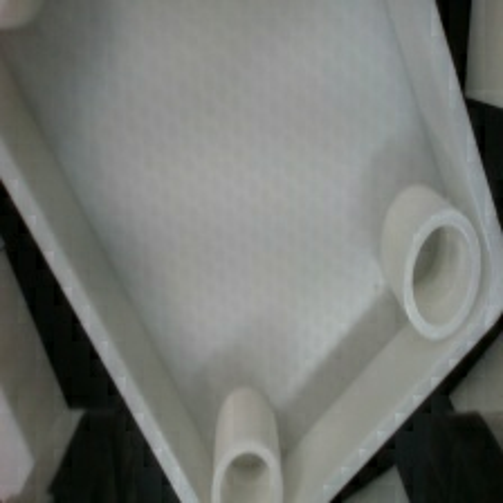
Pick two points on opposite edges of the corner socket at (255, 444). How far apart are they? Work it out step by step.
Actual size ≈ 3.3 cm
Endpoints: (216, 444), (279, 444)
Size in the image = 279 − 216 = 63 px
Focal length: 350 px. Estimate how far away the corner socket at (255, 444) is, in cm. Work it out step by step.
Depth = focal length × actual size ÷ size in the image = 350 × 3.3 ÷ 63 = 18.3 cm
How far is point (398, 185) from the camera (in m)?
0.176
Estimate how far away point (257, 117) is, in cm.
16.4
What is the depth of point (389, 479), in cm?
20.1
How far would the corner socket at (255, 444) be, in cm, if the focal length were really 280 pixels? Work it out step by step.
Depth = focal length × actual size ÷ size in the image = 280 × 3.3 ÷ 63 = 14.7 cm
